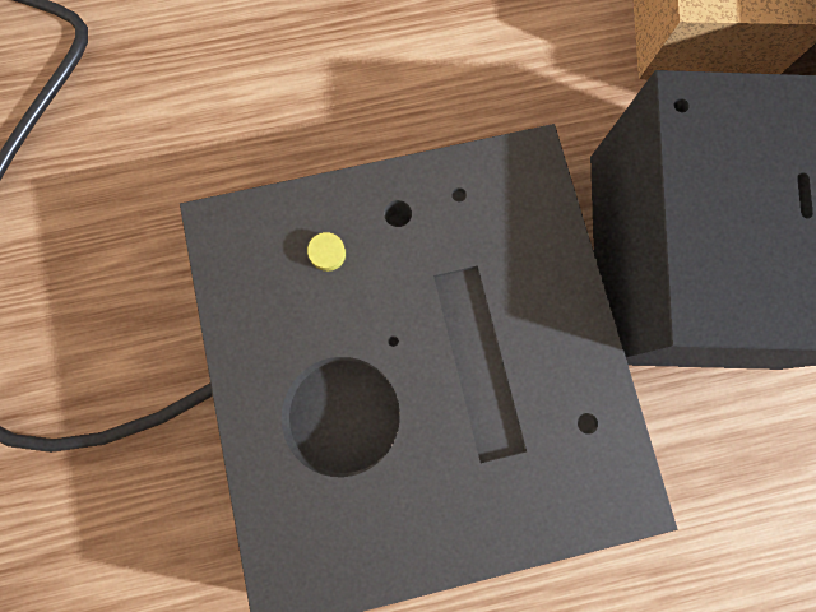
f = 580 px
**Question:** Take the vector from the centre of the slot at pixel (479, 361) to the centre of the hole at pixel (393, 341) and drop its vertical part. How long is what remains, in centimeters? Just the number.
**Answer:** 3.6

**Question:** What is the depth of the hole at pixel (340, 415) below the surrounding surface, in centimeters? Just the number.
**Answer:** 1.7

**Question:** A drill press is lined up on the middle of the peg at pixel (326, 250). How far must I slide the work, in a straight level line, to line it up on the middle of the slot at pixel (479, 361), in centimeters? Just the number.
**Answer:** 7.8

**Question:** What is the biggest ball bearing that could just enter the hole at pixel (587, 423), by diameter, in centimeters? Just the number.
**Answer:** 0.8

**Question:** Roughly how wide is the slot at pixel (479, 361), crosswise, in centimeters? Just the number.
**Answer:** 1.9

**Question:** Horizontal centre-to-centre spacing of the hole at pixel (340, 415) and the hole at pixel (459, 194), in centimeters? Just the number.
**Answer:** 10.6

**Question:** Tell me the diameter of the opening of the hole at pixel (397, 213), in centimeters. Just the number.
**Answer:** 1.2

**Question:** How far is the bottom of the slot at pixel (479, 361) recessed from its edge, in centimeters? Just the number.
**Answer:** 0.4

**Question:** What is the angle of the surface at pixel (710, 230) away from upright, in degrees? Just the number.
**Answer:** 90

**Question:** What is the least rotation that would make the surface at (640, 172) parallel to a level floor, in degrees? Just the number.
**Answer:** 90

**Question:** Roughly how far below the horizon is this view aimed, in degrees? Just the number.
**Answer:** 79

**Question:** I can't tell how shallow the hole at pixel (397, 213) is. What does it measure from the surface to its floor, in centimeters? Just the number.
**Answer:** 1.8

